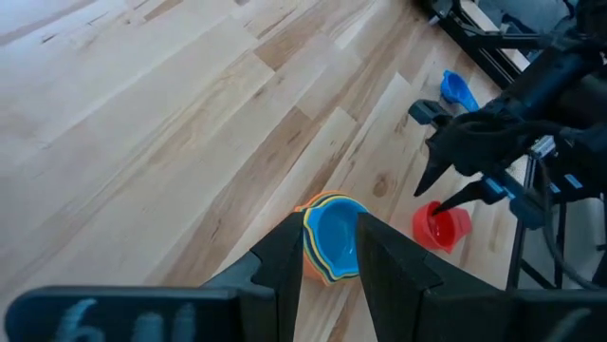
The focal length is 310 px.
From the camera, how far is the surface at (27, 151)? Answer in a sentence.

The surface at (27, 151) sits about 24.8 centimetres away.

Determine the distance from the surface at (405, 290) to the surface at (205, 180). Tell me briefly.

26.8 centimetres or so.

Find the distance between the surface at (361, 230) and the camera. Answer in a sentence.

It's 9.6 centimetres away.

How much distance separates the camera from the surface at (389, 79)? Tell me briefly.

Estimated at 48.2 centimetres.

